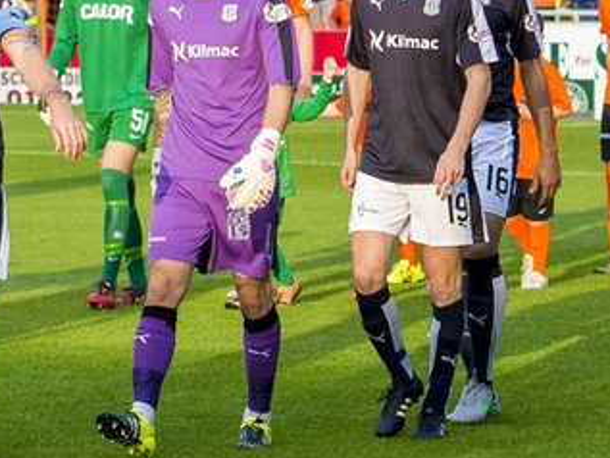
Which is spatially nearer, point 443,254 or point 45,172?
point 443,254

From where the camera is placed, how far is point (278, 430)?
9.81 meters

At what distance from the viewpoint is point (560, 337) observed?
1280 cm

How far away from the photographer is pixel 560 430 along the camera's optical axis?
32.2 feet

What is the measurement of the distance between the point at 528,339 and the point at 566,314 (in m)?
1.03

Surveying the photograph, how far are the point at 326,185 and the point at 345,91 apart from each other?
1193 cm

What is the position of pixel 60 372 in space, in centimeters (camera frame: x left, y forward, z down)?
(122, 1149, 72)

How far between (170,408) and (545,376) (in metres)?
2.08

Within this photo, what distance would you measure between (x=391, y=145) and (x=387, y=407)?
1116 millimetres

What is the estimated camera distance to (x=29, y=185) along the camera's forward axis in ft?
72.1

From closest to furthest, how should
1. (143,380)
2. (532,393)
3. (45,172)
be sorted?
(143,380) → (532,393) → (45,172)

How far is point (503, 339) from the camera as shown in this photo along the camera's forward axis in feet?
41.8

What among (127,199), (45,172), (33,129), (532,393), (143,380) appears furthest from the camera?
(33,129)

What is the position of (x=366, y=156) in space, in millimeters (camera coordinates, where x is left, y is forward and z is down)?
(-256, 9594, -300)

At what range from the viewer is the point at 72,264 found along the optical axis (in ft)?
53.3

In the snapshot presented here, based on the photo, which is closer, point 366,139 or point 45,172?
point 366,139

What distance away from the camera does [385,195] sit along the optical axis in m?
9.51

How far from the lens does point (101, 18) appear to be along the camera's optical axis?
14.3 m

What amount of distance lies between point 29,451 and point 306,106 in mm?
2966

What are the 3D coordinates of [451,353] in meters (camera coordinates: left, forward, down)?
(-0.61, 9.63, 0.52)

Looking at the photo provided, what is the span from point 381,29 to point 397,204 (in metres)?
0.72

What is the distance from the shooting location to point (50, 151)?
25598 millimetres

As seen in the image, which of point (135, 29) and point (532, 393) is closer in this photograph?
point (532, 393)
